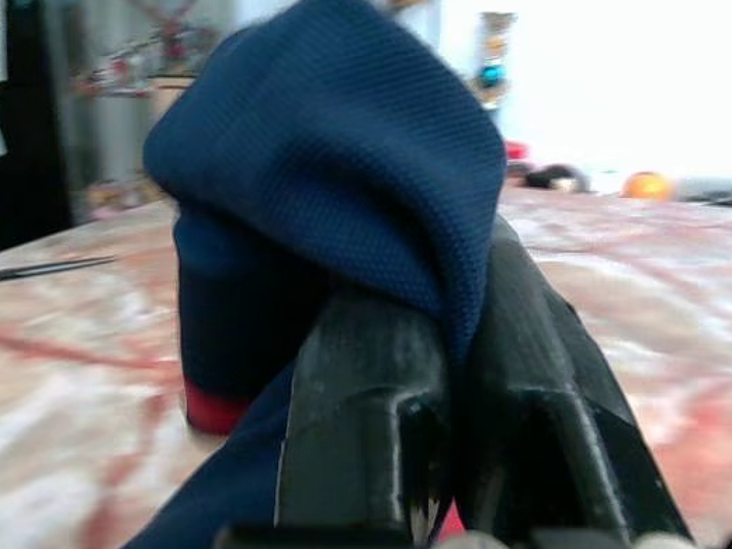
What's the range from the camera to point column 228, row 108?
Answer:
Roughly 2.6 in
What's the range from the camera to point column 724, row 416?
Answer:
Roughly 12.8 in
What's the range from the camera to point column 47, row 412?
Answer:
Roughly 11.5 in
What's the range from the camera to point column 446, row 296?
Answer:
Roughly 2.4 in
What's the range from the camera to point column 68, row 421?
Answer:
Roughly 11.3 in
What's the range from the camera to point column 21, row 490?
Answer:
Roughly 9.4 in
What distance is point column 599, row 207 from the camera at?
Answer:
Roughly 32.5 in
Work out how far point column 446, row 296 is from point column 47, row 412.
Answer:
Roughly 11.8 in
